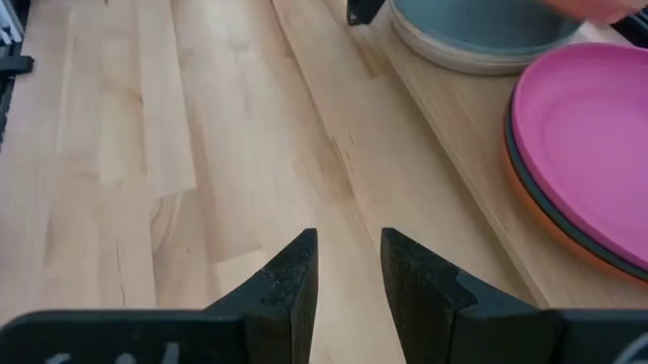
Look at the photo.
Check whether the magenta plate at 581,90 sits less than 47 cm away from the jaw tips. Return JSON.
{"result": true}
